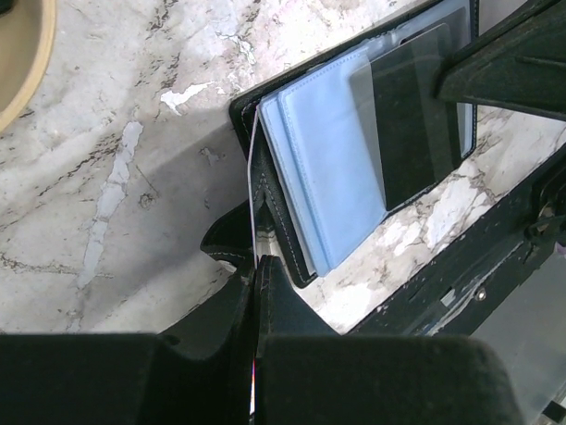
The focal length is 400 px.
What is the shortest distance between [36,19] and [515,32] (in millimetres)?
185

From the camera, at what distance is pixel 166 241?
0.523ft

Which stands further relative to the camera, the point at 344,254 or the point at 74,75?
the point at 344,254

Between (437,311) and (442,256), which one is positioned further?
(437,311)

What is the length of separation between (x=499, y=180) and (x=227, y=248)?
24.1 cm

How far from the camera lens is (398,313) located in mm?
287

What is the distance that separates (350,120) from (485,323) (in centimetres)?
29.5

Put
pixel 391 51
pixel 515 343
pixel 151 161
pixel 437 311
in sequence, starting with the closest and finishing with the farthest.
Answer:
pixel 151 161 < pixel 391 51 < pixel 437 311 < pixel 515 343

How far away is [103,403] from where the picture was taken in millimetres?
30

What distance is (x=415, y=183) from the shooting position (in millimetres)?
226

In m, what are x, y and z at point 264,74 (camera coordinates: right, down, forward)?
(-0.007, -0.055, 0.161)

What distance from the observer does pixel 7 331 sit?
13.6 cm

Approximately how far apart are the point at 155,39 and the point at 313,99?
0.065m

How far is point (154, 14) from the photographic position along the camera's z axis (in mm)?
130

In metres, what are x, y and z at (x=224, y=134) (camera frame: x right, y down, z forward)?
(-0.023, -0.031, 0.159)

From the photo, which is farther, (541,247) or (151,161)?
(541,247)

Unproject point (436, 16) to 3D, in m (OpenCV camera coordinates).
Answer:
(0.074, -0.095, 0.194)

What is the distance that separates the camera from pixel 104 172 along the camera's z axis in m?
0.137

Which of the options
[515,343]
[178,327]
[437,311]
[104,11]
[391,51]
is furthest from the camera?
[515,343]

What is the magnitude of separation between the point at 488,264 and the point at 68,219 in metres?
0.329

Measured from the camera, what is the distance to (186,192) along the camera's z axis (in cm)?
15.8

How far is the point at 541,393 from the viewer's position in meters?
0.617
